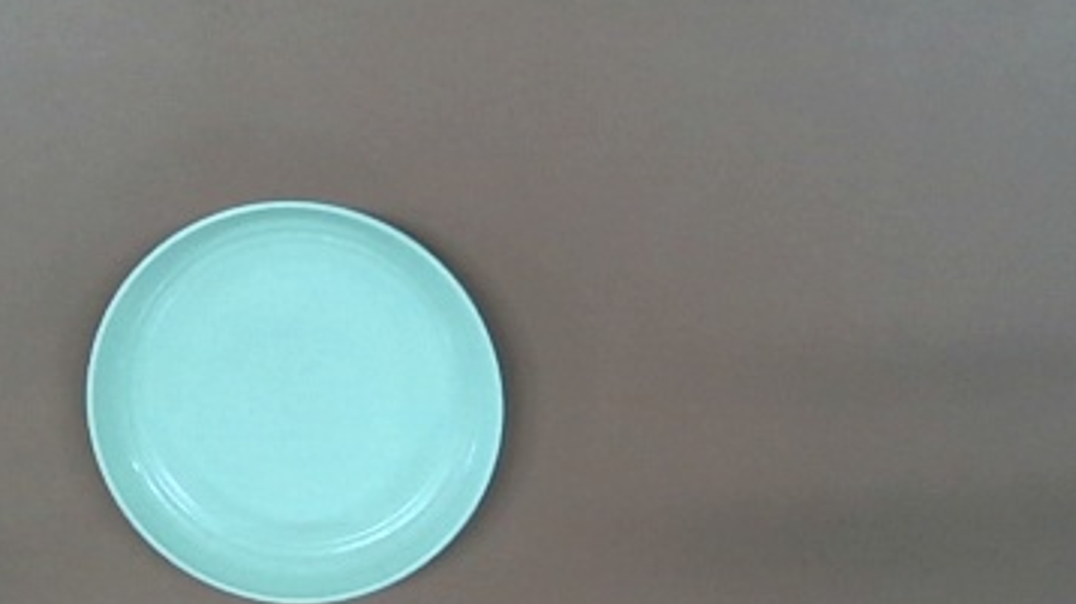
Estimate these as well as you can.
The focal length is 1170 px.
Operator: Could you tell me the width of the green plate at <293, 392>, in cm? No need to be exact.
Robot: 20 centimetres.
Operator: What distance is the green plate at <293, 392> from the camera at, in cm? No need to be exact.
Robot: 57 centimetres.
